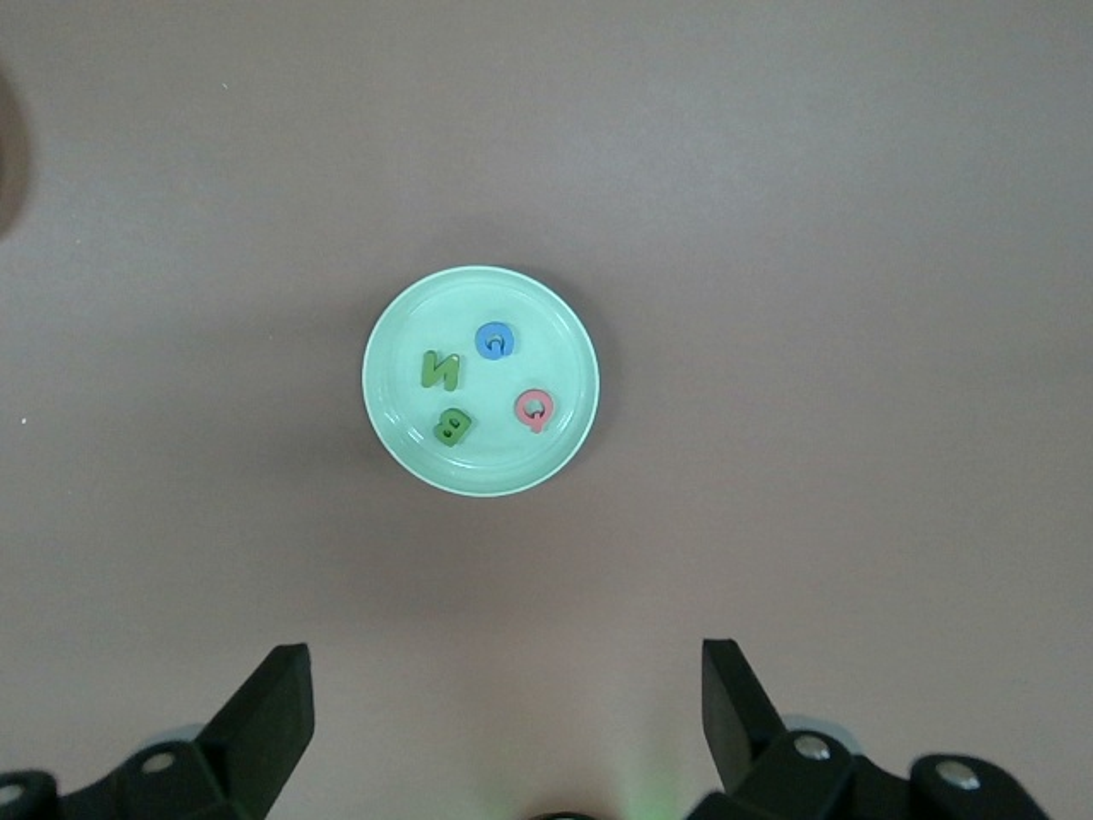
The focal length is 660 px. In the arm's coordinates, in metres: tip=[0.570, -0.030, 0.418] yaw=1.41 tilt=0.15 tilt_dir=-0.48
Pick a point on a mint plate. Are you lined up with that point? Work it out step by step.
Mint plate: pixel (550, 339)
Where the gripper would land: (556, 356)
Offset right in the picture ≈ -0.005 m
Offset up in the picture ≈ 0.014 m
Picture right, in the arm's axes = (cos(yaw), sin(yaw)) = (cos(1.41), sin(1.41)) = (0.160, 0.987)
Picture up, in the arm's axes = (-sin(yaw), cos(yaw)) = (-0.987, 0.160)
Move = offset right × picture right + offset up × picture up = -0.005 × (0.160, 0.987) + 0.014 × (-0.987, 0.160) = (-0.015, -0.003) m
Target = tip + move = (0.570, -0.030) + (-0.015, -0.003) = (0.555, -0.033) m
Length of the move = √((-0.015)² + (-0.003)²) = 0.015 m
Lined up (within 0.02 m)? 0.015 < 0.02, so yes
